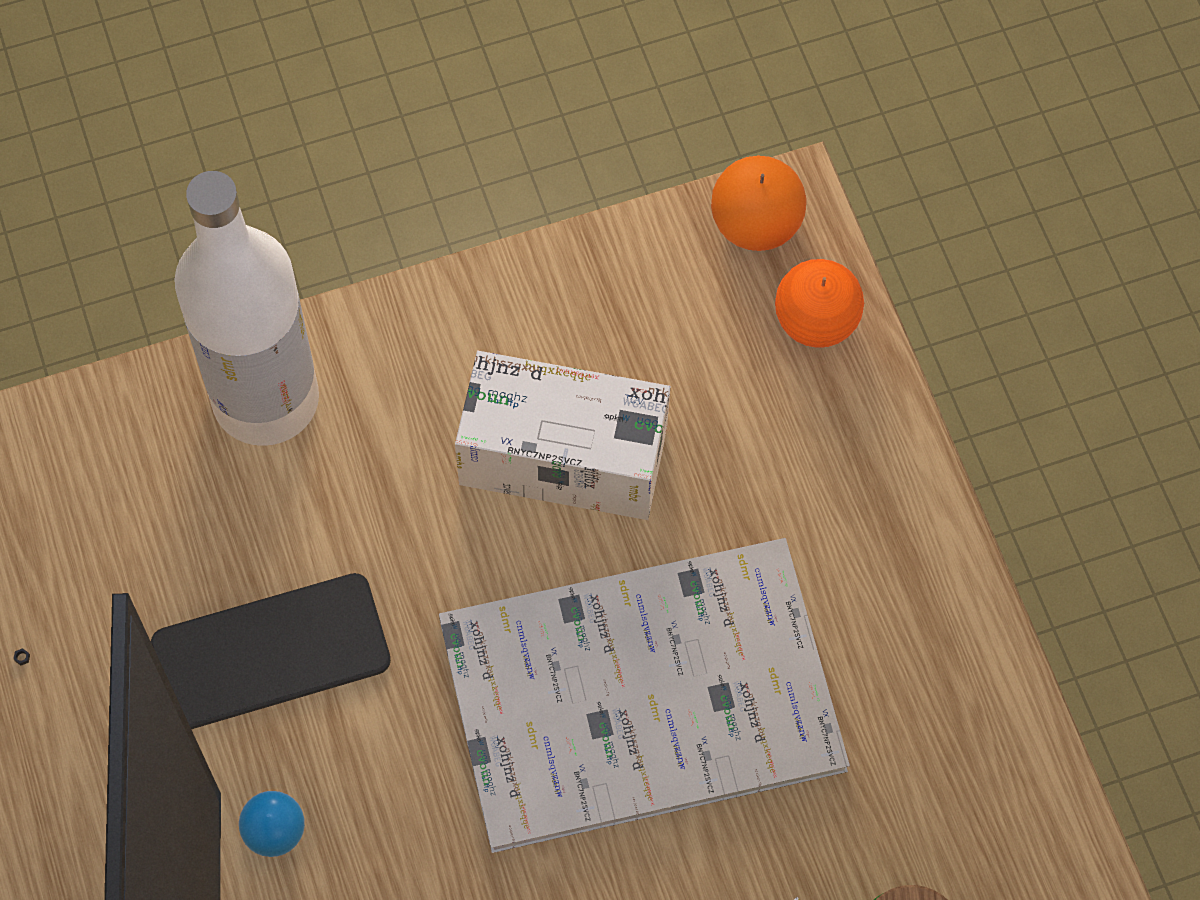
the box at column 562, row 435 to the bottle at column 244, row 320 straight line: 0.24 m.
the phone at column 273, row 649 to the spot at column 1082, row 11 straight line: 1.44 m.
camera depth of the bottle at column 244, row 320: 1.66 m.
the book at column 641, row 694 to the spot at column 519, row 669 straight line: 0.08 m.
